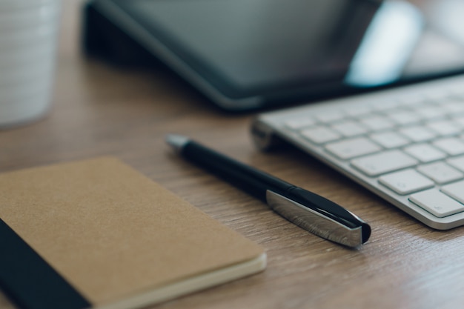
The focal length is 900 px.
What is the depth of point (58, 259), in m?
0.317
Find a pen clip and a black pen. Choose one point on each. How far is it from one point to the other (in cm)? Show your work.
Pen clip: at (318, 221), depth: about 35.3 cm
Black pen: at (279, 195), depth: about 36.7 cm
Offset in the image plane: about 1.8 cm
Depth offset = 36.7 - 35.3 = 1.4 cm
Straight-line distance = sqrt(offset in the image plane^2 + depth offset^2) = sqrt(1.8^2 + 1.4^2) = 2.3 cm
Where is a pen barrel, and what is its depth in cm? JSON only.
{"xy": [234, 172], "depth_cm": 39.2}
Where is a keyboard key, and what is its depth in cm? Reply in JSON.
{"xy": [383, 162], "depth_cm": 39.4}
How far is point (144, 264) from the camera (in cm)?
31.6
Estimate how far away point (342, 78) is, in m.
0.505
